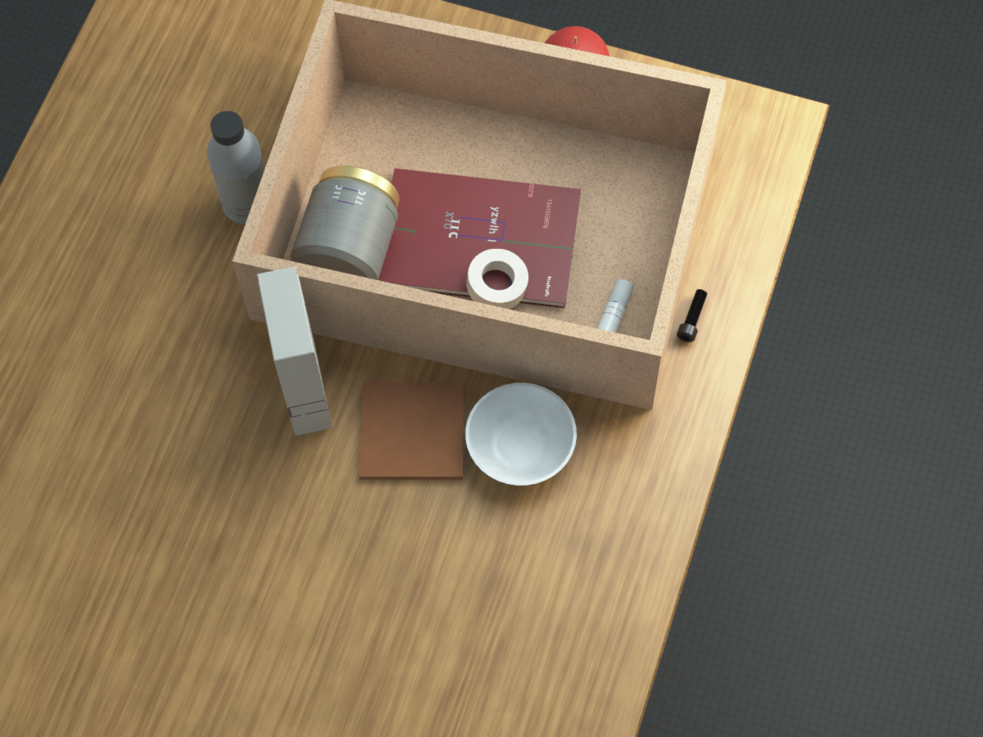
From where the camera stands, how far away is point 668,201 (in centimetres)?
182.6

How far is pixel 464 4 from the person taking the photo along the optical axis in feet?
9.067

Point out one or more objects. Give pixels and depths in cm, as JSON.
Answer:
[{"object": "tile", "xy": [412, 431], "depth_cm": 172.0}, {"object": "bottle", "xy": [234, 165], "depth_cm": 172.8}]

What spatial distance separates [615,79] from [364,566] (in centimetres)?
52.6

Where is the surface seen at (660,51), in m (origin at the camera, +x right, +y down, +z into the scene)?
(0.252, -0.471, 2.723)

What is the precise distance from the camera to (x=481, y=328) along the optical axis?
1.668 m

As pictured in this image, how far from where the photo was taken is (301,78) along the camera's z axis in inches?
69.05

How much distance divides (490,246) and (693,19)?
1.079 meters

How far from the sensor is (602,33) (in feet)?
8.984

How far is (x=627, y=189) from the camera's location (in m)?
1.832

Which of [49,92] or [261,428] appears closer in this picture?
[261,428]

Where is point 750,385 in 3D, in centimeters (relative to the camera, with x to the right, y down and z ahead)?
(35.3, 2.3, 249.3)

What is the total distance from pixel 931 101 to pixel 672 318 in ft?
3.720

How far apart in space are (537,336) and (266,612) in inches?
13.81

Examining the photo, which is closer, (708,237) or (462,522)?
(462,522)

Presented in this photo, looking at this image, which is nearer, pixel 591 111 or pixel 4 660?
pixel 4 660

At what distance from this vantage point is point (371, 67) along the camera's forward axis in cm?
185.9

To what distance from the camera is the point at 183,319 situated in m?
1.781
